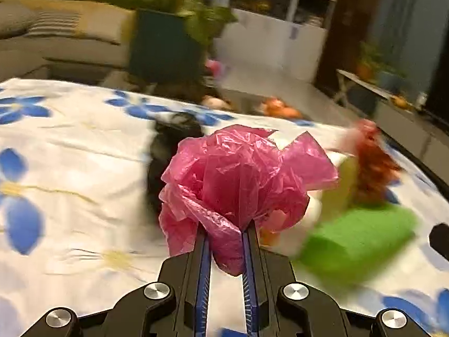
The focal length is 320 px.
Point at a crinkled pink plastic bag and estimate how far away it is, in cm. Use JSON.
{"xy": [228, 179], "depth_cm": 11.1}
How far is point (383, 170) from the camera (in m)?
0.303
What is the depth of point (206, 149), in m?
0.121
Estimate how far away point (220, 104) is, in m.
0.807
